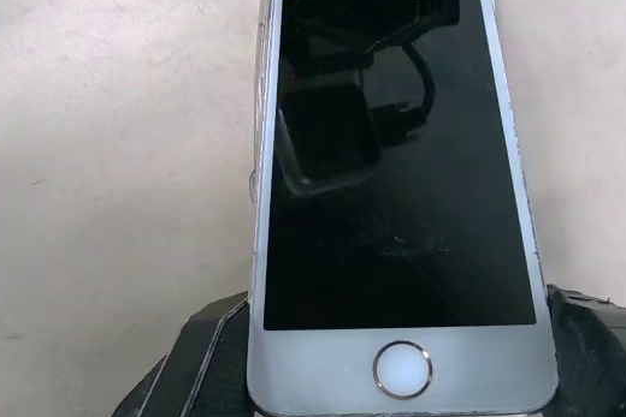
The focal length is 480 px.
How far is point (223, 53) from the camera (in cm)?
12.3
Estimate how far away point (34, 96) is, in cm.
11.9
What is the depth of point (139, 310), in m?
0.104
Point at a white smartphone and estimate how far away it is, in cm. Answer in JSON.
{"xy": [352, 325], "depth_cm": 8.5}
